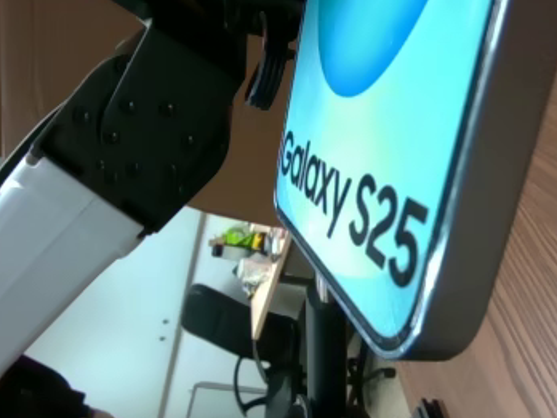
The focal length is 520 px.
depth at the point at 290,335 (m) ... 2.51
range to the point at 186,361 (m) ... 3.08
deeper object, the point at 96,258 vs the point at 224,317 ... point at 224,317
line length the point at 186,361 to the point at 79,348 (m) ... 0.60
the point at 79,348 depth (from camera) (m) ... 3.04
sensor-to-point at 407,21 distance (m) ... 0.06
Distance (the point at 407,21, the point at 224,317) (m) ... 2.64
